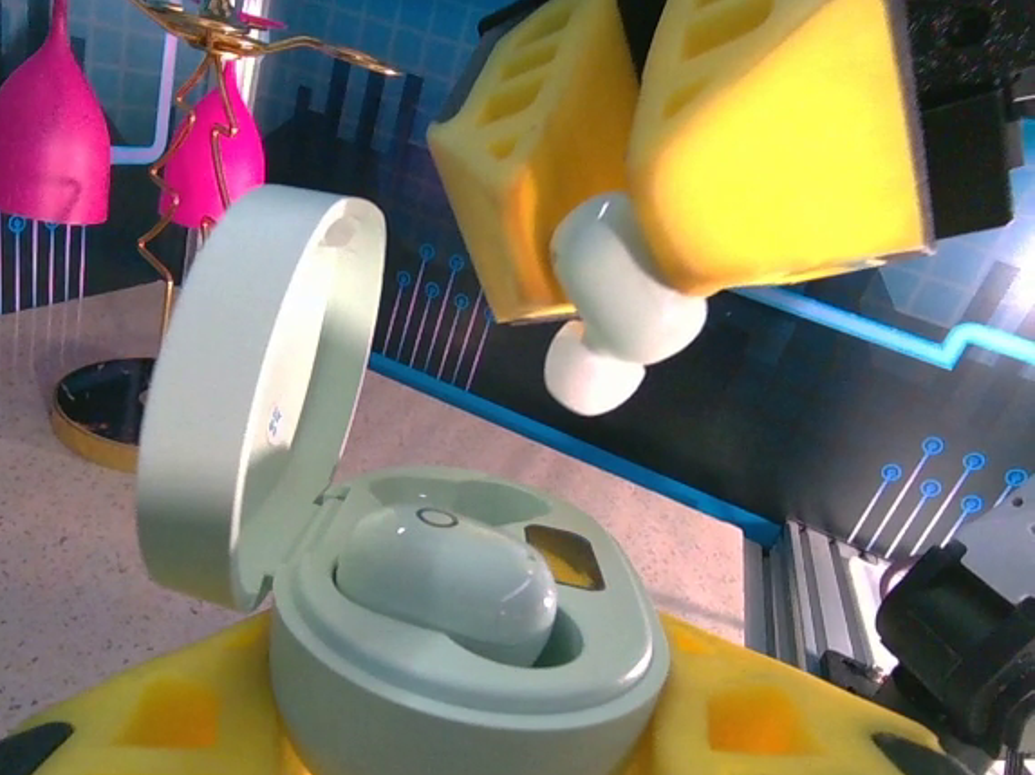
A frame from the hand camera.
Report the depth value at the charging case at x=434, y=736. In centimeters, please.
Roughly 5.3 cm.
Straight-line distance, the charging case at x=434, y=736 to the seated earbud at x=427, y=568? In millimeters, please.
roughly 14 mm
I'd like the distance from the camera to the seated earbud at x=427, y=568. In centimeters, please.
That's 6.2 cm.
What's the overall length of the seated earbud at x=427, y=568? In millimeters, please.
Roughly 20 mm.
